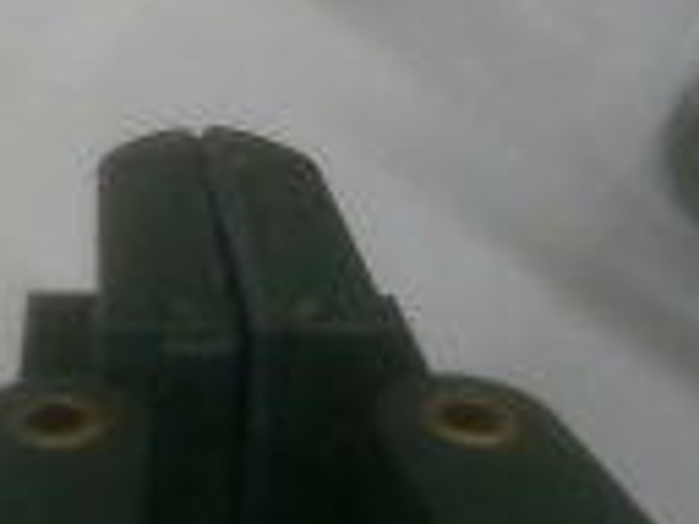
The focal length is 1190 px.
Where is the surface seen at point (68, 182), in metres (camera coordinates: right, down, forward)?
(-0.037, -0.010, 0.155)

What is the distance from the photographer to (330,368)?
0.08 meters

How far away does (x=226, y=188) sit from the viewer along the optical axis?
0.09m

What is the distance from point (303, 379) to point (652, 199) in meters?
0.10

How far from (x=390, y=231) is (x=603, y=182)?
2.8 cm

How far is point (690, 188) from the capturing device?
162mm

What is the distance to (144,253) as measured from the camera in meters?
0.08

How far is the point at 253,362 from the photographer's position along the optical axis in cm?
7.6

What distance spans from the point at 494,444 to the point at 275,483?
0.01m

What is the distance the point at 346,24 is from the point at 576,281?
0.148 feet

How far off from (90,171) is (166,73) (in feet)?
0.06

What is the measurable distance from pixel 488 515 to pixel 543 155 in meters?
0.10

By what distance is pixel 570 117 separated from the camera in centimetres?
16.4

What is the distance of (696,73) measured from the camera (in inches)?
6.58

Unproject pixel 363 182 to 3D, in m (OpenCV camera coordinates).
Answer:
(0.001, -0.010, 0.158)

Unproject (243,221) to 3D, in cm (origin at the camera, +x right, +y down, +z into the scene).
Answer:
(-0.8, -0.3, 8.6)

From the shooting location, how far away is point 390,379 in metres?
0.08

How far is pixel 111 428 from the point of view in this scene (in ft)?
0.23
